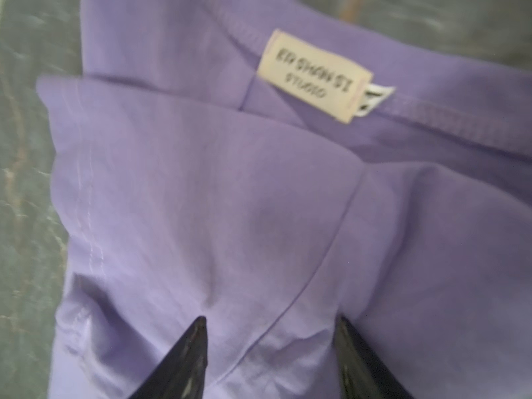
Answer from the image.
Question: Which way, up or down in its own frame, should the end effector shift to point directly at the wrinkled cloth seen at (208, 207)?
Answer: Up.

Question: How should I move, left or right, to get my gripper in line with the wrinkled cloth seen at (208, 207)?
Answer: Left.

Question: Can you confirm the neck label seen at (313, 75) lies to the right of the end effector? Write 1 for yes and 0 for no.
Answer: 1

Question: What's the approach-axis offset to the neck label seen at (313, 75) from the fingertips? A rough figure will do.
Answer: ~0.03 m.

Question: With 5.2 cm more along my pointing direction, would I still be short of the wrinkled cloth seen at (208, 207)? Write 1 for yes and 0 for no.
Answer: 0

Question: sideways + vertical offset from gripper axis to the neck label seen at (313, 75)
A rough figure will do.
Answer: Right by 0.02 m, then up by 0.09 m.

